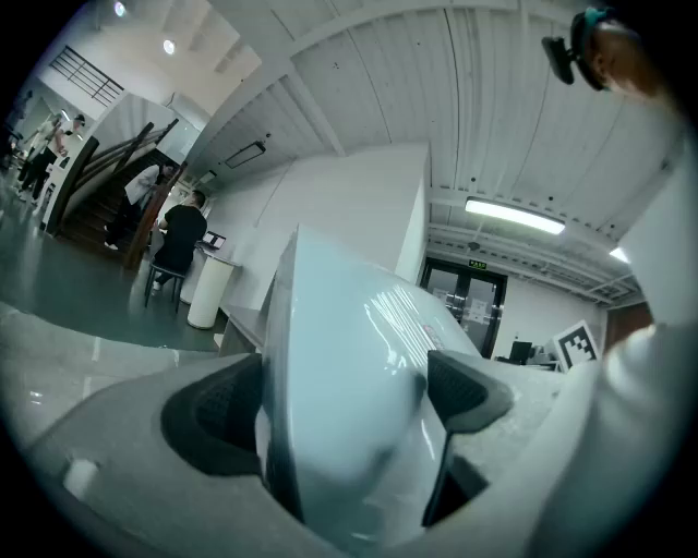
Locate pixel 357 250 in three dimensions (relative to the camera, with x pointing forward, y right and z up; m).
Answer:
(1.313, 0.059, 0.219)

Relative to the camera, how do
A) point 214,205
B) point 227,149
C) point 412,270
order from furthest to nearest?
point 214,205
point 227,149
point 412,270

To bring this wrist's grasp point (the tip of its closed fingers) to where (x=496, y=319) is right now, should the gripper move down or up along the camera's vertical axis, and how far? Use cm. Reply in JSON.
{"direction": "down", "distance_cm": 86.2}

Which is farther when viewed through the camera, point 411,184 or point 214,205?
point 214,205

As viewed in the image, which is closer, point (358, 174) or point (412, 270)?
point (358, 174)

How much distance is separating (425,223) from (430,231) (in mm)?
715

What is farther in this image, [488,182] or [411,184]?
[488,182]

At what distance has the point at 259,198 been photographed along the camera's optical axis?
2353mm

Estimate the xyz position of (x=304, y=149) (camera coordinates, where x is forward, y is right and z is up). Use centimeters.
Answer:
(206.4, -67.3, 191.4)

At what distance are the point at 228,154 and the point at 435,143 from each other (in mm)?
3748

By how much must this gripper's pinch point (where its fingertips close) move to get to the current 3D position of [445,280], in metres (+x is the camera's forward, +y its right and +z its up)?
(3.360, 2.183, -0.024)

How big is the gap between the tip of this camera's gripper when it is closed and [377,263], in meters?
1.126

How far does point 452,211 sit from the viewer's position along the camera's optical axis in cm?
225.5

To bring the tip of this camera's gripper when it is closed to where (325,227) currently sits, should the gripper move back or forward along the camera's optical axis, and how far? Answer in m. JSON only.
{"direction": "forward", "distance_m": 1.417}

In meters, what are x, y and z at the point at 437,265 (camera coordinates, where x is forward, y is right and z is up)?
(3.633, 2.086, 0.283)

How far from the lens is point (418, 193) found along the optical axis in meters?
1.275

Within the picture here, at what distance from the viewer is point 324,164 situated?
189.7 centimetres

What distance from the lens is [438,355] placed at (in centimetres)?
7.3

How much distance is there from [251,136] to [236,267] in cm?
215.0

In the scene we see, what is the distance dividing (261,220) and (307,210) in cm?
84.7

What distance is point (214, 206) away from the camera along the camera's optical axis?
3575mm

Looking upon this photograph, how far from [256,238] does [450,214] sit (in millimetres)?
2913

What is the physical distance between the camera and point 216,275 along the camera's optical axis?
4.636 ft

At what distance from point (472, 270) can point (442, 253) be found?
0.894 metres

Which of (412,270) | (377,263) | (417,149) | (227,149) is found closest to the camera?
(377,263)

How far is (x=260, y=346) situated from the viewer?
856 mm

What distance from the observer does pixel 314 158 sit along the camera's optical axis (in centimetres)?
205.1
